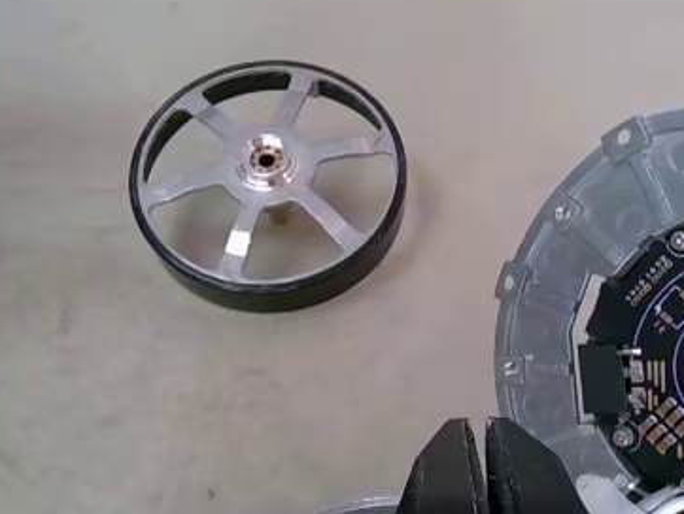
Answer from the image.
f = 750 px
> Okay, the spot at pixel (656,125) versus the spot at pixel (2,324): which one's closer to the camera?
The spot at pixel (656,125)
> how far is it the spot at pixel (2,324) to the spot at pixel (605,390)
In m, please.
0.173 m
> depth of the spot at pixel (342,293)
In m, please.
0.218 m
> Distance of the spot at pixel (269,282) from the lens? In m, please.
0.206 m
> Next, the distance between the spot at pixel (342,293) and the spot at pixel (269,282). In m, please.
0.024 m
